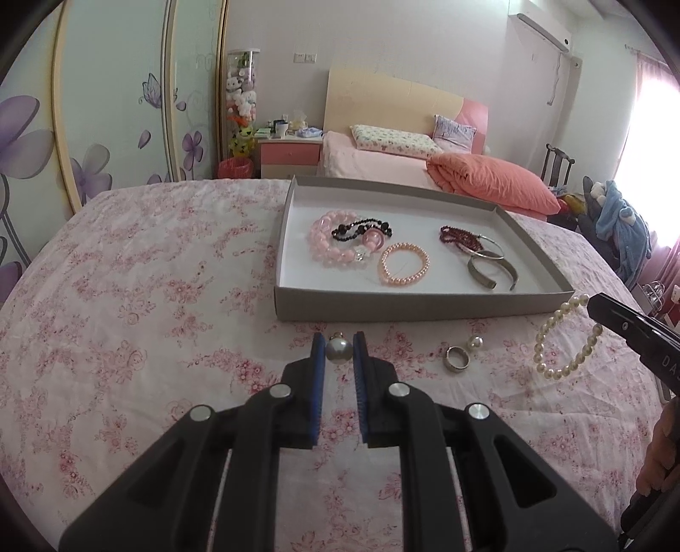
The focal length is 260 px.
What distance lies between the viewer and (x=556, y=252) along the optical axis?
0.35 metres

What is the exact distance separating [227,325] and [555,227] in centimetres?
67.1

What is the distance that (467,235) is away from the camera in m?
0.31

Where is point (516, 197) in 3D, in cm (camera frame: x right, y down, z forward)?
(88.0, -39.6, 103.3)

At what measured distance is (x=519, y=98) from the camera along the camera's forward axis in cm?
167.6

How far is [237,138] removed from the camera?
1696 millimetres

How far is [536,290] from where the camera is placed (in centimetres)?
25.5

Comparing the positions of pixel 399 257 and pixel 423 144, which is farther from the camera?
pixel 423 144

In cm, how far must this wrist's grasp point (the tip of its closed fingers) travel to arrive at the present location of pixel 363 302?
5.4

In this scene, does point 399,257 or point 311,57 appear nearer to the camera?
point 399,257

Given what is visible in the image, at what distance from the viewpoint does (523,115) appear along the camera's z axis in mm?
1799

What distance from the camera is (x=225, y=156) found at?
192.7cm

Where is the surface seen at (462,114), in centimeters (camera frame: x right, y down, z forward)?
(108.4, -143.6, 178.3)

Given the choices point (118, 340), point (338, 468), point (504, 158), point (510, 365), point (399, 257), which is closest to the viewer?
point (338, 468)

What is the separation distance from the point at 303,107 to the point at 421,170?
1.11 metres

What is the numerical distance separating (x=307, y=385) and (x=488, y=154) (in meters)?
2.73

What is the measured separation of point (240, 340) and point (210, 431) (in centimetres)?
12.2

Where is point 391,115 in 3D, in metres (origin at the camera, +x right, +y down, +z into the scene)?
(0.429, -1.320, 1.807)

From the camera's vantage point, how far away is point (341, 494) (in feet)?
0.34

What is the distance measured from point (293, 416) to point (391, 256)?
216 mm

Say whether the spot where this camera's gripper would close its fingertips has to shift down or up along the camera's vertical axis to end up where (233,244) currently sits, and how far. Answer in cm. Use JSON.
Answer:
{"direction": "up", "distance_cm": 6.8}

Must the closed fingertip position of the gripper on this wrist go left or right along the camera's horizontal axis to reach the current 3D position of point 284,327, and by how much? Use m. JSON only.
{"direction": "left", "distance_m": 0.040}

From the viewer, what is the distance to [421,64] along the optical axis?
154.8cm

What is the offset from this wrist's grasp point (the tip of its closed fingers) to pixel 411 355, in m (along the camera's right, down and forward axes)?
(0.053, 0.022, 0.049)

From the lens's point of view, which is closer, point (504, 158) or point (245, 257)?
point (245, 257)

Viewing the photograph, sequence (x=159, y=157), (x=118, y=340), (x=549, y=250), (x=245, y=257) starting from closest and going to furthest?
(x=118, y=340), (x=245, y=257), (x=549, y=250), (x=159, y=157)

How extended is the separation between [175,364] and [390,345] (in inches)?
6.11
